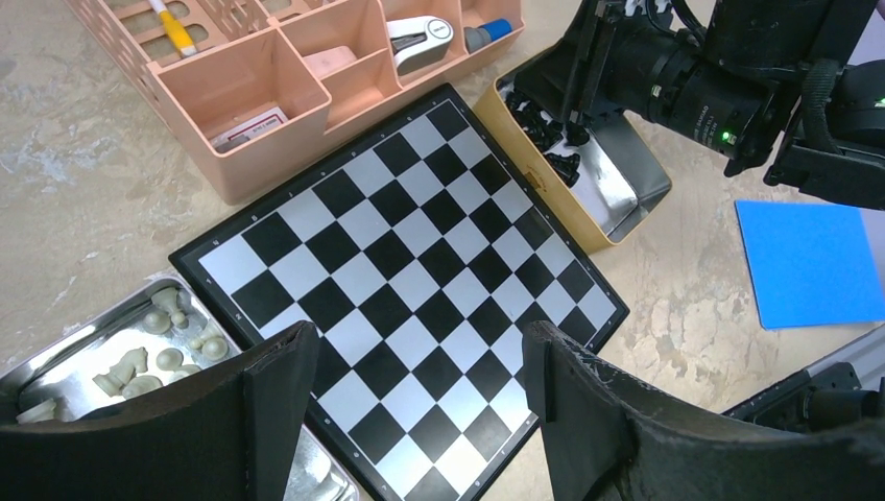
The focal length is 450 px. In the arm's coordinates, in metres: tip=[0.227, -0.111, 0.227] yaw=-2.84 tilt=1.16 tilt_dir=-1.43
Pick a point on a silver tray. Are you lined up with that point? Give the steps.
Silver tray: pixel (53, 376)
Going straight down, the gripper lands at: (341, 363)
Gap right in the picture: about -0.173 m
Gap up in the picture: about -0.012 m
Picture right, in the arm's axes = (cos(yaw), sin(yaw)) = (cos(-2.84), sin(-2.84)) = (-0.955, -0.297)
Picture up, in the arm's axes = (-sin(yaw), cos(yaw)) = (0.297, -0.955)
Move = gap right * picture right + gap up * picture up = -0.173 * (-0.955, -0.297) + (-0.012) * (0.297, -0.955) = (0.162, 0.063) m
Target = tip + move = (0.227, -0.111) + (0.162, 0.063) = (0.389, -0.048) m
Distance to move = sqrt(0.162^2 + 0.063^2) = 0.174 m
Lined up (within 0.02 m)? 0.174 >= 0.02, so no
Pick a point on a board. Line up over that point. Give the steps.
Board: pixel (407, 249)
Going straight down, the gripper lands at: (341, 363)
Gap right in the picture: about 0.046 m
Gap up in the picture: about 0.093 m
Picture right, in the arm's axes = (cos(yaw), sin(yaw)) = (cos(-2.84), sin(-2.84)) = (-0.955, -0.297)
Picture up, in the arm's axes = (-sin(yaw), cos(yaw)) = (0.297, -0.955)
Move = gap right * picture right + gap up * picture up = 0.046 * (-0.955, -0.297) + 0.093 * (0.297, -0.955) = (-0.016, -0.102) m
Target = tip + move = (0.227, -0.111) + (-0.016, -0.102) = (0.211, -0.213) m
Distance to move = sqrt((-0.016)^2 + (-0.102)^2) = 0.103 m
Lined up already (within 0.02 m)? 0.103 >= 0.02, so no
